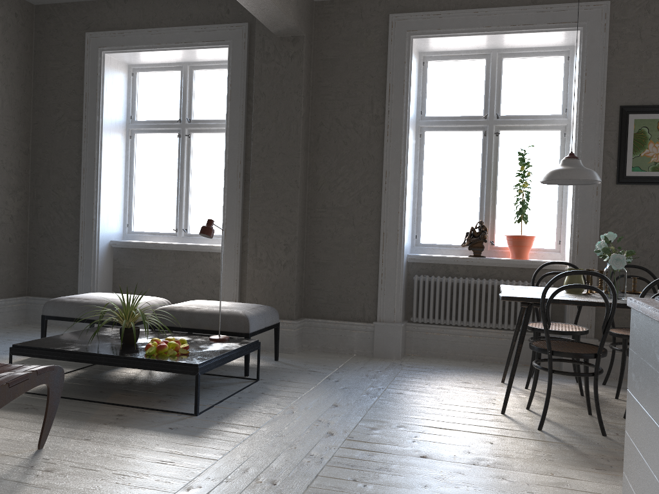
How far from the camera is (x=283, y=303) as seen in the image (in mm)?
5007

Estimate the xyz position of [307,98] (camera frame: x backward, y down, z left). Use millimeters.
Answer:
(-5057, -1316, 415)

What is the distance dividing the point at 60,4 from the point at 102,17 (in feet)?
1.71

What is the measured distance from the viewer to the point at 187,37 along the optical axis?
17.8 feet

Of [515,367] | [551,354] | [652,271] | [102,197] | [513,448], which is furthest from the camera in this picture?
[102,197]

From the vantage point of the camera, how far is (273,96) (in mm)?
5013

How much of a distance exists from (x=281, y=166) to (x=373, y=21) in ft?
4.94

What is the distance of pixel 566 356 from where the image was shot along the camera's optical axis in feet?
10.5

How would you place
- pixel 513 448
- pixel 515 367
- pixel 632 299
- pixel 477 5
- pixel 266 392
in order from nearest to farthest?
pixel 632 299 < pixel 513 448 < pixel 515 367 < pixel 266 392 < pixel 477 5

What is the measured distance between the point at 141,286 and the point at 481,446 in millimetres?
4116

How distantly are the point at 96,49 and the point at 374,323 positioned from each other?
3.86 m

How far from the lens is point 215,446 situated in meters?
2.78

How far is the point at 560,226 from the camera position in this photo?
16.4 feet

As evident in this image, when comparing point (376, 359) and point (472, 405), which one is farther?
point (376, 359)

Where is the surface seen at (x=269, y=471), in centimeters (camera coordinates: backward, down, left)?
(-252, 99, 37)

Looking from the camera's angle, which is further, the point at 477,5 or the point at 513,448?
the point at 477,5

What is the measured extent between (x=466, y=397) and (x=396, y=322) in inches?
48.7

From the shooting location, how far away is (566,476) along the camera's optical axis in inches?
101

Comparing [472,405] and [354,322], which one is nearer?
[472,405]

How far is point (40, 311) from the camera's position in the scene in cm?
588

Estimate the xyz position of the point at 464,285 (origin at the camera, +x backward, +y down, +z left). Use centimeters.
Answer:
(-492, 33, -96)

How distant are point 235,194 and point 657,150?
358 cm

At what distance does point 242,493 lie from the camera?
2296 mm
